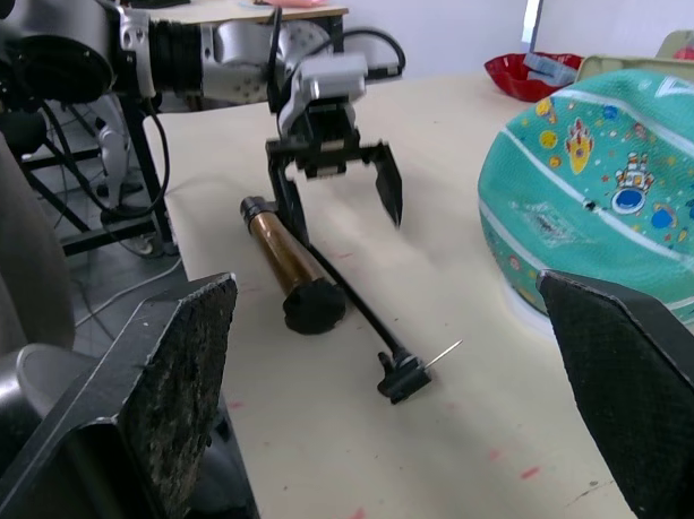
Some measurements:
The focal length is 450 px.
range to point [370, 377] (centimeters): 28.4
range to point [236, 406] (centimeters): 27.1
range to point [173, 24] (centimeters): 36.3
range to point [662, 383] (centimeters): 6.3
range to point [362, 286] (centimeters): 35.7
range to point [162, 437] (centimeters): 6.4
